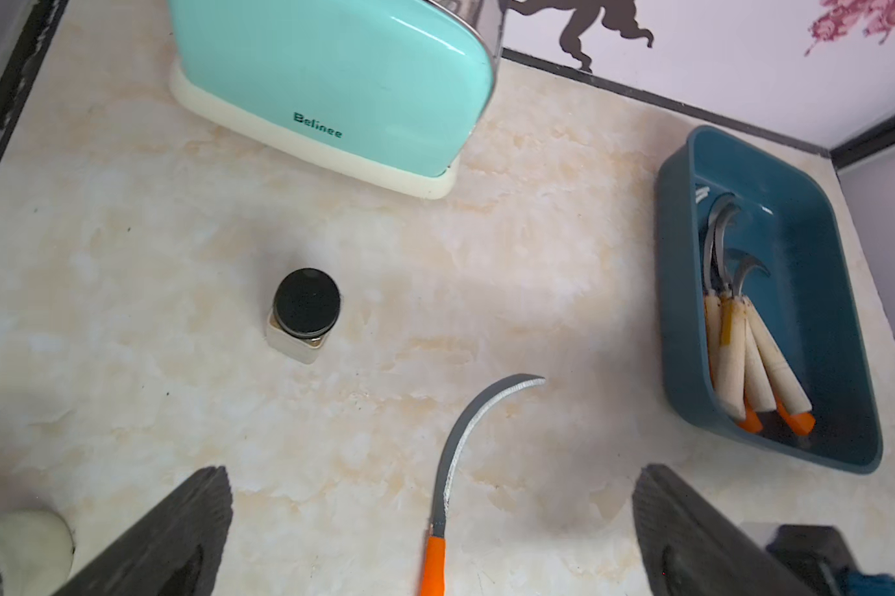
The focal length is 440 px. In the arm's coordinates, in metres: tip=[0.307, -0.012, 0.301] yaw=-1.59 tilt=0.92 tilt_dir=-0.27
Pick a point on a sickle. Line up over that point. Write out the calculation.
Sickle: at (433, 581)
Where the gripper would land: (317, 461)
Error right in the picture ≈ 0.094 m
Error up in the picture ≈ -0.079 m
Picture right, in the arm's axes = (cos(yaw), sin(yaw)) = (cos(-1.59), sin(-1.59)) = (-0.019, -1.000)
Picture up, in the arm's axes = (-sin(yaw), cos(yaw)) = (1.000, -0.019)
Move = error right × picture right + error up × picture up = 0.094 × (-0.019, -1.000) + (-0.079) × (1.000, -0.019) = (-0.081, -0.092) m
New position = tip + move = (0.307, -0.012) + (-0.081, -0.092) = (0.226, -0.104) m
Distance to move = √((-0.081)² + (-0.092)²) = 0.123 m
Already lined up (within 0.02 m)? 0.123 ≥ 0.02, so no
